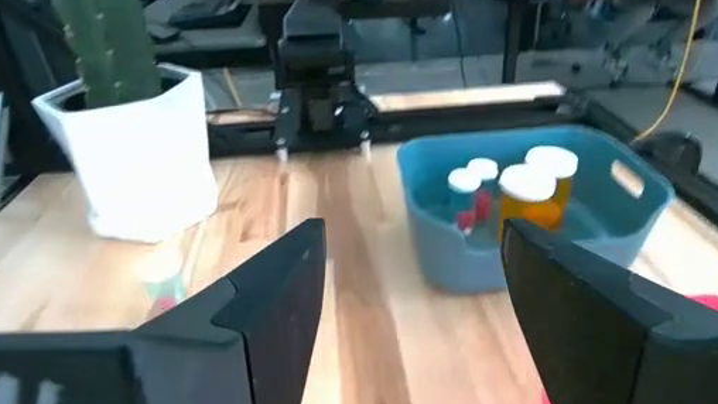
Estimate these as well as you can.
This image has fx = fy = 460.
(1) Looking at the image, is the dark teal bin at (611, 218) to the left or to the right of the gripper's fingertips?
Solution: right
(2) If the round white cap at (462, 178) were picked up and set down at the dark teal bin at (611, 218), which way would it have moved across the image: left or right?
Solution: right
